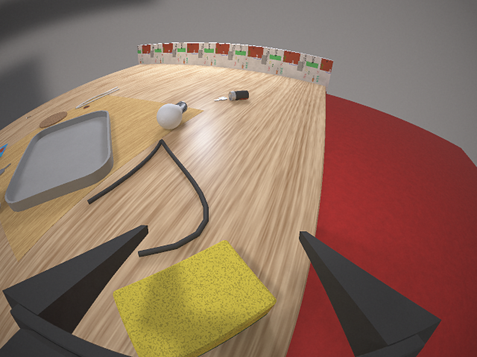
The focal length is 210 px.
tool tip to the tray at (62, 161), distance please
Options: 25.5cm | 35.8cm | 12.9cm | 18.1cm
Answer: 35.8cm
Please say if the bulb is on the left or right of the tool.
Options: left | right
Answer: left
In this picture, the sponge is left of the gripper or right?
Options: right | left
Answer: left
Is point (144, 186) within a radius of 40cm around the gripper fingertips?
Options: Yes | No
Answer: Yes
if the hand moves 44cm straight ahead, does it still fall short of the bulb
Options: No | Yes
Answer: No
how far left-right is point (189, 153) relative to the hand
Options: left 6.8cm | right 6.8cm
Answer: left 6.8cm
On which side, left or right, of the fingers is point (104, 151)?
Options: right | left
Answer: left
